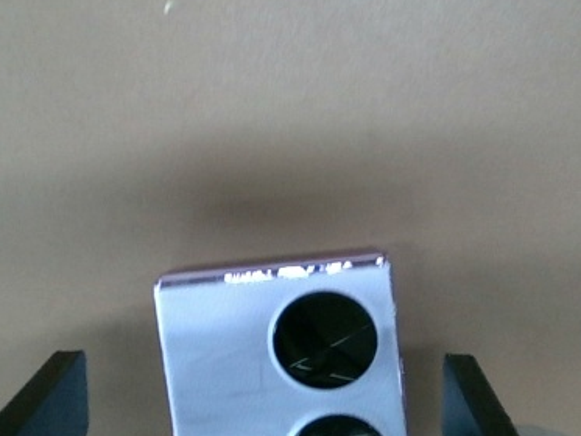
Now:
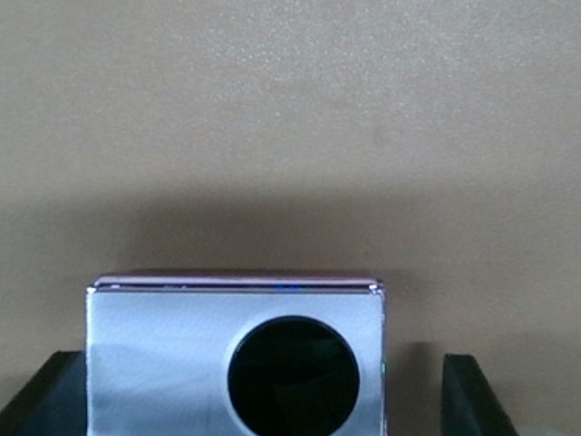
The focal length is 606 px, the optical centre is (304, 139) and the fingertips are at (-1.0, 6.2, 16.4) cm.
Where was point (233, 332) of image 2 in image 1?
[273, 308]
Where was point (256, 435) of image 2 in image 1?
[300, 385]
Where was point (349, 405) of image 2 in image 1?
[371, 354]
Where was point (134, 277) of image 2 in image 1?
[190, 273]
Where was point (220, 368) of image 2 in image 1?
[266, 336]
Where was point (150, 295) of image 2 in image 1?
[204, 286]
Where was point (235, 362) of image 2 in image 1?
[278, 330]
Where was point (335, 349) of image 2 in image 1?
[355, 312]
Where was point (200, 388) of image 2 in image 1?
[252, 353]
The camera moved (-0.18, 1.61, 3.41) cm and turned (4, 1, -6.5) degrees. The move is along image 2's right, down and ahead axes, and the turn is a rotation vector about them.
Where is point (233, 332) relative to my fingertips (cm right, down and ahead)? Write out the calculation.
Match in image 1: (273, 308)
Lens distortion: small
Corrected for the turn = (273, 308) rotated by (-4, -1, 6.5) degrees = (240, 349)
Parallax in y = 349 - 332 = 17 px
Pixels from centre = 349 - 139 = 210 px
Depth = (focal length * move down - pixels from centre * move ahead) / parallax = (606 * 1.61 - 210 * 3.41) / 17 = (975.66 - 716.1) / 17 = 259.56 / 17 = 15.3 cm
Right of the camera = (x - centre x) * depth / focal length = (233 - 304) * 15.3 / 606 = -1.8 cm
Down from the camera = (y - centre y) * depth / focal length = (332 - 139) * 15.3 / 606 = 4.9 cm
From the fingertips = (right, down, depth) - fingertips = (-1.8, 4.9, 15.3) - (-1.0, 6.2, 16.4) = (-0.8, -1.3, -1.1) cm
Between the fingers? maybe
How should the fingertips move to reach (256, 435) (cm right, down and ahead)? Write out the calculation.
Match in image 1: (300, 385)
Lens distortion: small
Corrected for the turn = (300, 385) rotated by (-4, -1, 6.5) degrees = (258, 433)
Parallax in x = 258 - 256 = 2 px, too small to triangulate
Depth by eye ~ 14.5 cm
Right of the camera = (x - centre x) * depth / focal length = (256 - 304) * 14.5 / 606 = -1.1 cm
Down from the camera = (y - centre y) * depth / focal length = (435 - 139) * 14.5 / 606 = 7.1 cm
From the fingertips = (right, down, depth) - fingertips = (-1.1, 7.1, 14.5) - (-1.0, 6.2, 16.4) = (-0.1, 0.9, -1.9) cm
Between the fingers? yes
